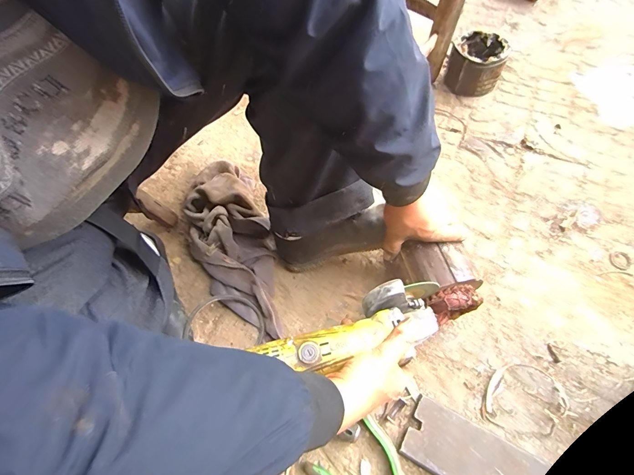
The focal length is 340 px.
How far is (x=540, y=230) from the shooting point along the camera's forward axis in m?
0.643

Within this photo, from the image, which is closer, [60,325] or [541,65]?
[60,325]

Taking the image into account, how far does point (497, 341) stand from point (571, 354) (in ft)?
0.362

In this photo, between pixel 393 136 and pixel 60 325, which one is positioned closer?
pixel 60 325

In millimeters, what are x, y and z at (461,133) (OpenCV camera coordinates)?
(326, -235, 763)

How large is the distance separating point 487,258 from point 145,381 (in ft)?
1.941

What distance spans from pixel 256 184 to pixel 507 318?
0.534 meters

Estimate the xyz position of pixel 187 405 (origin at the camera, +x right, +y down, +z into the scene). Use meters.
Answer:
(-0.087, 0.113, 0.226)

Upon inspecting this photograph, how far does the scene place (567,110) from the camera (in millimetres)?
771

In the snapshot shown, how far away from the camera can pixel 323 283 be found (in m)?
0.619

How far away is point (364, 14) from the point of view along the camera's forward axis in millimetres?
241

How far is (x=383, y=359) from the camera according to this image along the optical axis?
38.0 cm

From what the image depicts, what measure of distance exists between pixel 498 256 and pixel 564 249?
0.407 feet

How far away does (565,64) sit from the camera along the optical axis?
848 mm

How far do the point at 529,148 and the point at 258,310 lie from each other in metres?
0.667

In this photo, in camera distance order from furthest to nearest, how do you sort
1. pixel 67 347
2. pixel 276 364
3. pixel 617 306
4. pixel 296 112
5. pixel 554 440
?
pixel 617 306 → pixel 554 440 → pixel 296 112 → pixel 276 364 → pixel 67 347

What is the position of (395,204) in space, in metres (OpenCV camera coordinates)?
(0.098, -0.041, 0.426)

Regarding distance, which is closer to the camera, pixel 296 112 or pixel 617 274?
pixel 296 112

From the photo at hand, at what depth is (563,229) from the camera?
637 millimetres

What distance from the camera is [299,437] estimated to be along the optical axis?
0.903 feet

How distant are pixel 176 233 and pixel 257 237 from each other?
167 mm

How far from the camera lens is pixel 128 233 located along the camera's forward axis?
1.367 feet

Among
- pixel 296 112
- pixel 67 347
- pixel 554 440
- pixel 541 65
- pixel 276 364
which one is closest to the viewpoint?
pixel 67 347
